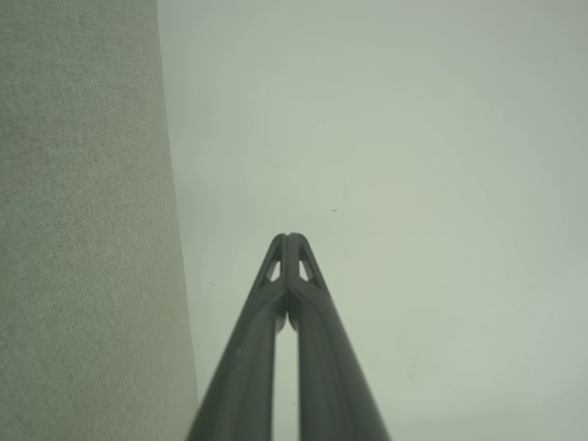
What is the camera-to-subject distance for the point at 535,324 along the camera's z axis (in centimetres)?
63.9

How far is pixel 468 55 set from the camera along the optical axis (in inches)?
17.65

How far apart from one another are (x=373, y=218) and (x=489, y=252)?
0.758 feet

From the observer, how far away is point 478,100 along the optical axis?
46.9 cm

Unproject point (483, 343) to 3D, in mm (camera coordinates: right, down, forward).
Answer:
(417, 271, 671)

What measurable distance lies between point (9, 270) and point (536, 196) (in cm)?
68.1

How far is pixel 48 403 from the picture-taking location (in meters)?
0.140

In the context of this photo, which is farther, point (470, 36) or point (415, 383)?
point (415, 383)

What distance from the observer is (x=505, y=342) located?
0.667 meters

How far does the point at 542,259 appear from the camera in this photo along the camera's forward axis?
1.885 ft

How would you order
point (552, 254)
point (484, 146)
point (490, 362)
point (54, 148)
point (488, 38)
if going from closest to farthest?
point (54, 148) → point (488, 38) → point (484, 146) → point (552, 254) → point (490, 362)

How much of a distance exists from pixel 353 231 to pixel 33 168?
1.680 ft

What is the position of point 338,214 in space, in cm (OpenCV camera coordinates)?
(8.2, -1.1, 56.6)

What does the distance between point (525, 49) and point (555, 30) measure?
0.144 feet

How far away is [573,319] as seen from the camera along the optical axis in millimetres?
630

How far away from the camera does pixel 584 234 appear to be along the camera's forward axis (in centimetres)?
54.6

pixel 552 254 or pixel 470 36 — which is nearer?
pixel 470 36

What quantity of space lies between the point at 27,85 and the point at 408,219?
1.818 ft

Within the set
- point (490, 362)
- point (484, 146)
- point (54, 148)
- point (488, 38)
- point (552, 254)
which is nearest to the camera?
point (54, 148)

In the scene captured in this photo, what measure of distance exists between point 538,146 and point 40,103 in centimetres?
63.2

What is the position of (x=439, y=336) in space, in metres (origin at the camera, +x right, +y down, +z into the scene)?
(0.319, 0.256, 0.671)

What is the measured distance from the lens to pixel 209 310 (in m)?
0.667

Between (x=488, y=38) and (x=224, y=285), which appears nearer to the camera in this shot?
(x=488, y=38)
